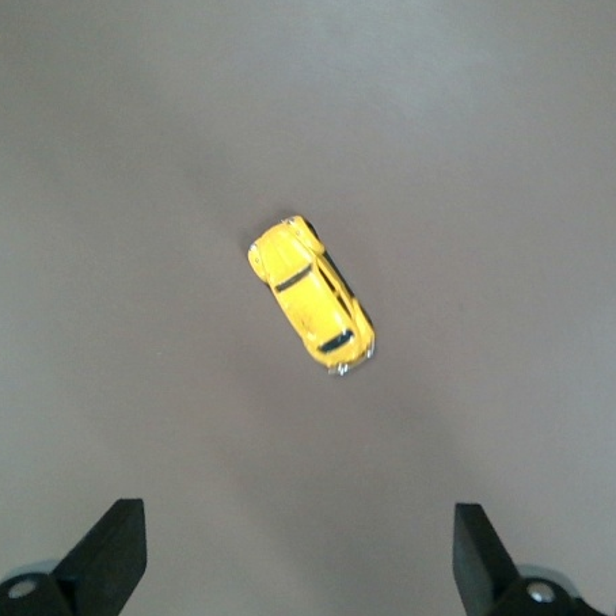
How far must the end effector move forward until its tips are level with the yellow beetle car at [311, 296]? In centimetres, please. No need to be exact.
18 cm.
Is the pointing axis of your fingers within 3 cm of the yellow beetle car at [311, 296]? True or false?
False.
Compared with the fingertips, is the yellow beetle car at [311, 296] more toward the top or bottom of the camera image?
Top.
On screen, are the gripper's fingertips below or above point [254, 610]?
Above.
